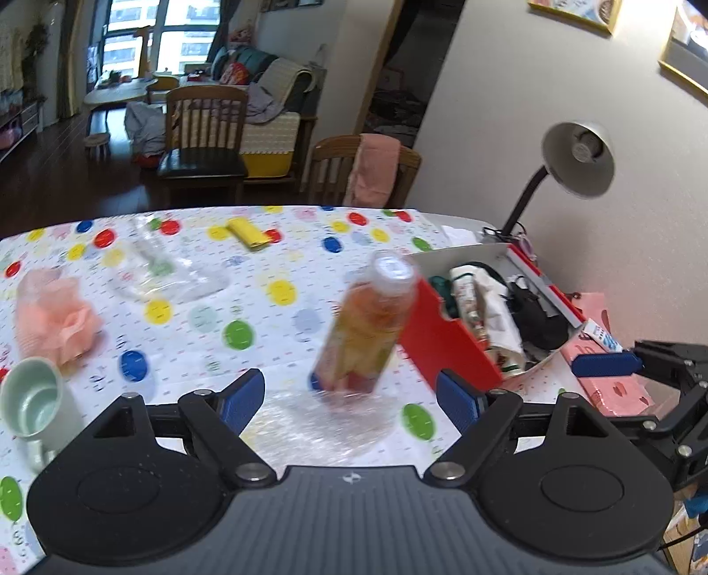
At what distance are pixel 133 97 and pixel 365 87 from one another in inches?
78.58

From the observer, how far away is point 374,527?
0.043 meters

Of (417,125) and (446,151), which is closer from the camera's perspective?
(446,151)

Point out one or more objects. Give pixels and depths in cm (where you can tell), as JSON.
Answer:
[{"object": "green mug", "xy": [33, 400]}, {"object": "pink bath pouf", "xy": [55, 314]}, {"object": "counter", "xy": [283, 319], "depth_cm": 43.4}, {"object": "clear plastic bag", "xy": [164, 270]}, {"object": "drink bottle", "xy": [367, 327], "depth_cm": 27.9}, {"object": "desk lamp", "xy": [575, 159], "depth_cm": 43.7}]

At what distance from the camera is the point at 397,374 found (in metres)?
0.414

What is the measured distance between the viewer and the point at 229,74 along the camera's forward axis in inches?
100.45

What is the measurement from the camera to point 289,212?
628mm

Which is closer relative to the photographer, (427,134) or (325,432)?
(325,432)

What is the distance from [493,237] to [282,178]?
1.563 meters

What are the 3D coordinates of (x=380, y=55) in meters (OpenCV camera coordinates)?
(0.190, -1.499, 1.689)

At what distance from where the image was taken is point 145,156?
190.1 centimetres

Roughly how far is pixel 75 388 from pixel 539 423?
1.376 ft

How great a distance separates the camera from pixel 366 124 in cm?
310.3

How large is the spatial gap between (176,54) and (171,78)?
0.646 metres

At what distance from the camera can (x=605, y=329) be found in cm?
60.9

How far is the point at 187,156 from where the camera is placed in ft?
4.632

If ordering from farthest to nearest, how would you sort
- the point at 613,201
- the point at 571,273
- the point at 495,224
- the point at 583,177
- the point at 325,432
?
the point at 495,224 → the point at 571,273 → the point at 613,201 → the point at 583,177 → the point at 325,432

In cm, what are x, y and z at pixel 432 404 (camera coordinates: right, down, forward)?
(10.4, 14.0, 39.2)
